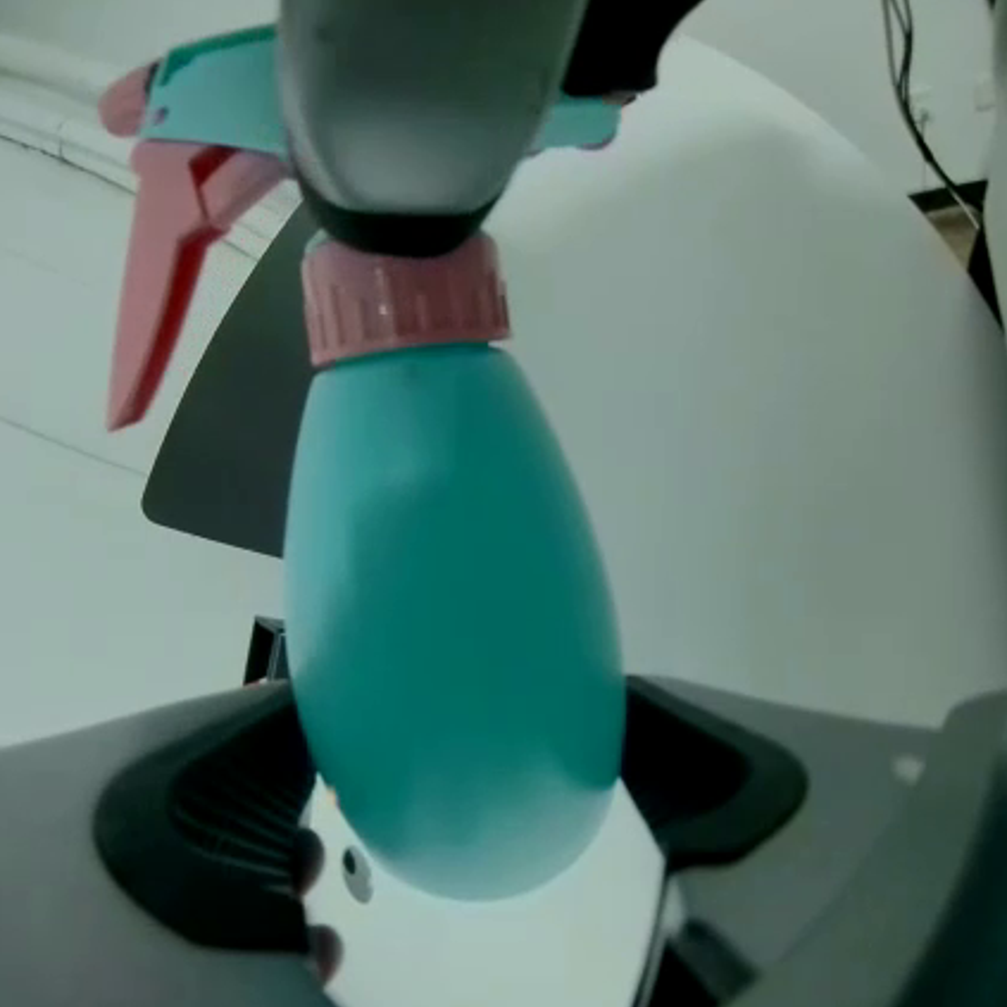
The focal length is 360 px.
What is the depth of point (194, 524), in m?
0.31
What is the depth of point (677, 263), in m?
0.28
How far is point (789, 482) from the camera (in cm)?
16.5
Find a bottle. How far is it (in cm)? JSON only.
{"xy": [453, 641], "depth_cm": 5.0}
